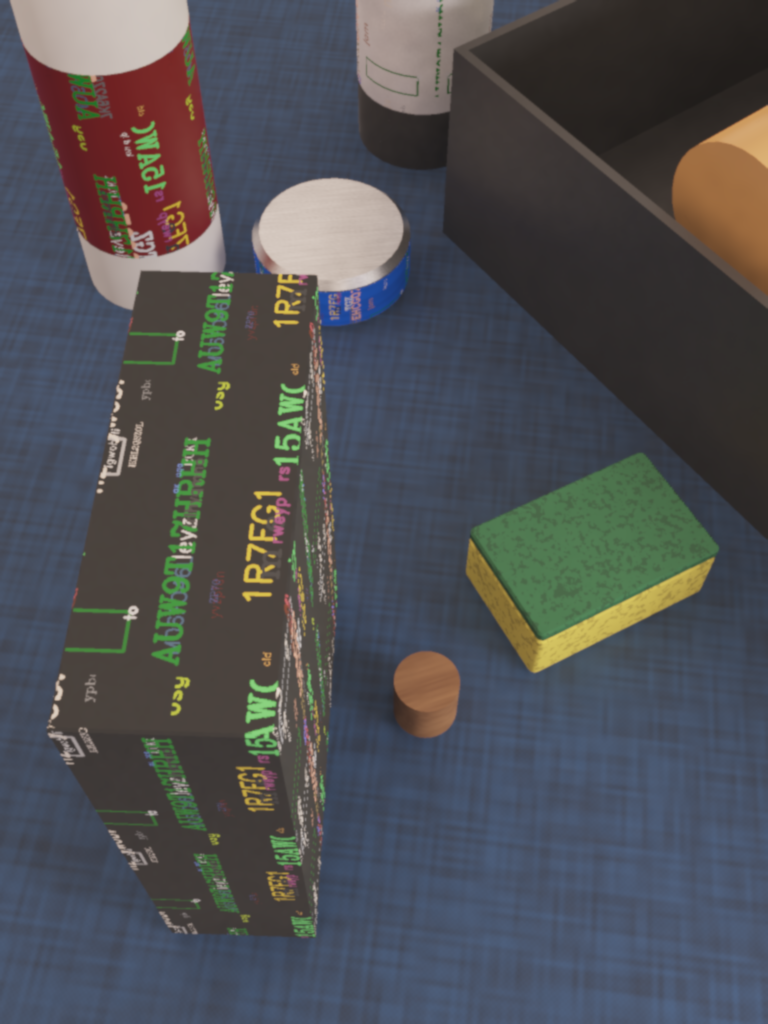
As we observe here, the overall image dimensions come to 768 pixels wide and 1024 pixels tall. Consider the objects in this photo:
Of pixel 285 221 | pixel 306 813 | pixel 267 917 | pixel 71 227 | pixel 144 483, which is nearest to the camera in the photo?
pixel 144 483

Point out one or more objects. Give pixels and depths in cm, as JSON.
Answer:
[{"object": "box", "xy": [210, 606], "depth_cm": 30.2}, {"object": "can", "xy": [337, 246], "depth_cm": 61.2}]

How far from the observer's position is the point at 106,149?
0.542 metres

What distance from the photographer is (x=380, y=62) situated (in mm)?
645

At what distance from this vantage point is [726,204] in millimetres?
498

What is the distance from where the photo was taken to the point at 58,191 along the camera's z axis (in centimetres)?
68.6

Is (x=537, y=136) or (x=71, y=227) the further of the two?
(x=71, y=227)

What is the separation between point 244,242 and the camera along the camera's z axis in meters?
0.663

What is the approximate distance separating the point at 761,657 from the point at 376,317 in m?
0.268

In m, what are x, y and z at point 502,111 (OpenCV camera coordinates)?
(0.057, -0.193, 0.560)

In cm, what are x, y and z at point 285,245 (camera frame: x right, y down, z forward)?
(-5.2, -14.1, 61.3)

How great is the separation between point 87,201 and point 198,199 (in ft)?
0.181

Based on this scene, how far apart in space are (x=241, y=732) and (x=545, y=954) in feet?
0.747

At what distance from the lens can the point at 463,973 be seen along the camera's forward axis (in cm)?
44.7

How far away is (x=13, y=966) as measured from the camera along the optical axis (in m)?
0.448

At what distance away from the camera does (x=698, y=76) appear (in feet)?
2.312

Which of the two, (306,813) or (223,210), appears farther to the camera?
(223,210)

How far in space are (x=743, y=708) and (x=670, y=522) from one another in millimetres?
87
